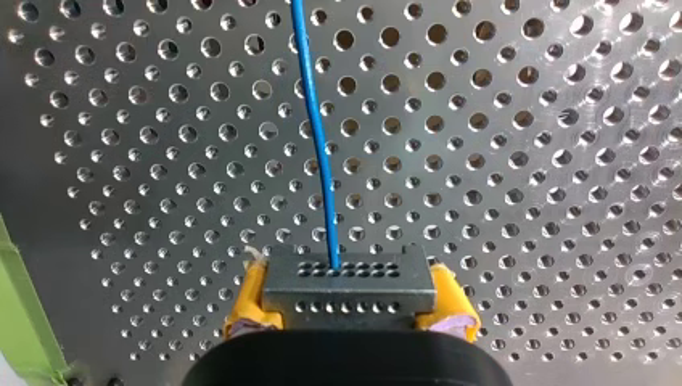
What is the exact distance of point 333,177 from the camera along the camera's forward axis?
0.806ft

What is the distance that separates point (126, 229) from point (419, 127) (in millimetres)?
169

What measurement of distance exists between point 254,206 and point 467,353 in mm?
182

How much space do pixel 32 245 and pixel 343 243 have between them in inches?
7.04

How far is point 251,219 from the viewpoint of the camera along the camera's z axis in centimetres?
26.1

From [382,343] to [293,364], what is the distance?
1.7cm

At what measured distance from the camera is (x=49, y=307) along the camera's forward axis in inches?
11.88

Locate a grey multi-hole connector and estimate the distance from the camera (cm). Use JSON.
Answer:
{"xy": [346, 280], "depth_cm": 12.8}

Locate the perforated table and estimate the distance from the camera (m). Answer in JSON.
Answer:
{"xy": [523, 161], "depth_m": 0.237}

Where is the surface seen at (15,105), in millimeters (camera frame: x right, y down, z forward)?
(-161, -50, 239)

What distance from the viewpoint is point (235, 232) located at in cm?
26.5

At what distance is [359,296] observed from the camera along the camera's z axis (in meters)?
0.124

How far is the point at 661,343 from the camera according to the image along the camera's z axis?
0.926 ft

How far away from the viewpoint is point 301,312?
127 mm

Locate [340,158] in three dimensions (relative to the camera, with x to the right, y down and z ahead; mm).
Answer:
(-1, -24, 240)

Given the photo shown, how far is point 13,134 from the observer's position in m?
0.246

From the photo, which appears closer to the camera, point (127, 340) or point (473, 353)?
point (473, 353)

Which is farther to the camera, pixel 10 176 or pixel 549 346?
pixel 549 346

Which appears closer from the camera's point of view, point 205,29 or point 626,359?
point 205,29

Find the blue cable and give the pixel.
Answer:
(314, 127)
